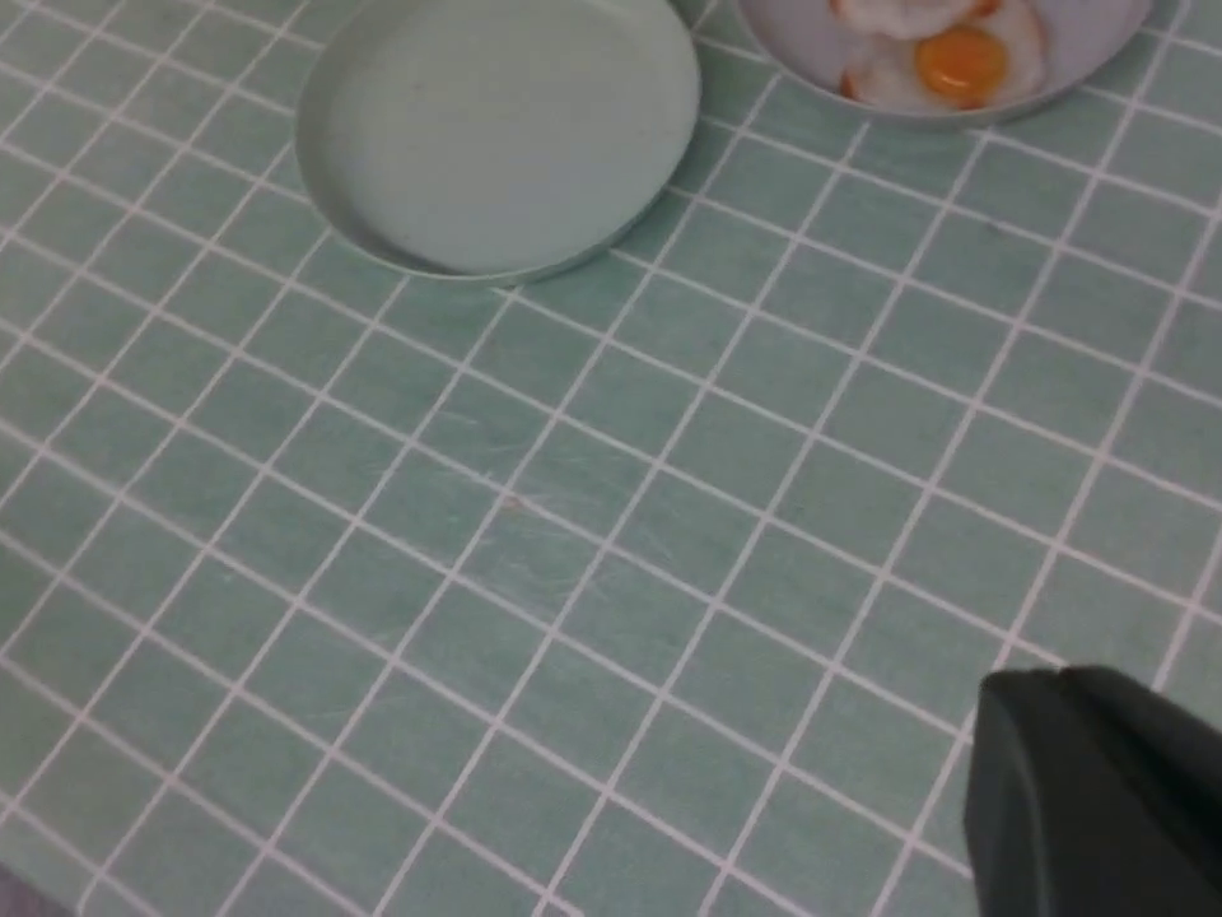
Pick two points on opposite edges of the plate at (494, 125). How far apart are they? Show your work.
Real size: about 18.9 cm
Opposite edges: (295, 142), (688, 142)
Size in pixels = 688 - 295 = 393 px
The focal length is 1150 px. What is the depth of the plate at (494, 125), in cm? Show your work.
Depth = focal length * real size / size in pixels = 1150 * 18.9 / 393 = 55.3 cm
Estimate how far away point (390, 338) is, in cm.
51.3
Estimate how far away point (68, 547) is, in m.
0.49
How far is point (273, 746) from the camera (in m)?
0.44
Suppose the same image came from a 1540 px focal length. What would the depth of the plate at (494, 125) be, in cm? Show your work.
Depth = focal length * real size / size in pixels = 1540 * 18.9 / 393 = 74.1 cm
